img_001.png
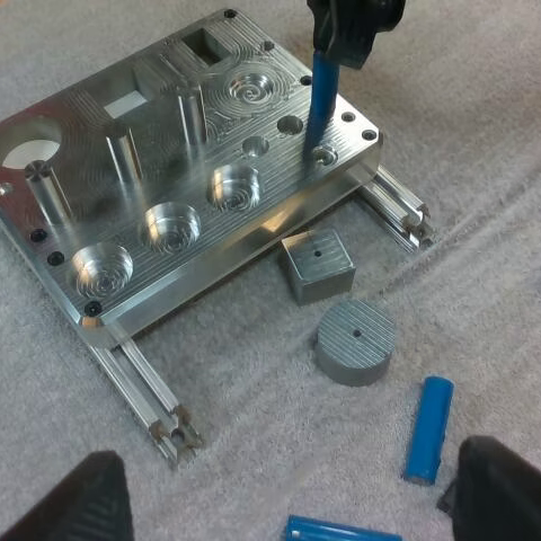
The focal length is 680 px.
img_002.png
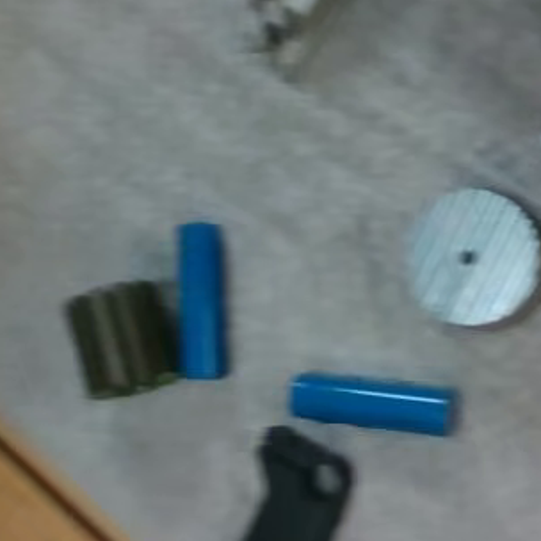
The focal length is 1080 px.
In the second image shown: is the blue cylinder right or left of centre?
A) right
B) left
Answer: A
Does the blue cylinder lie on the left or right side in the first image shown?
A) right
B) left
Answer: A
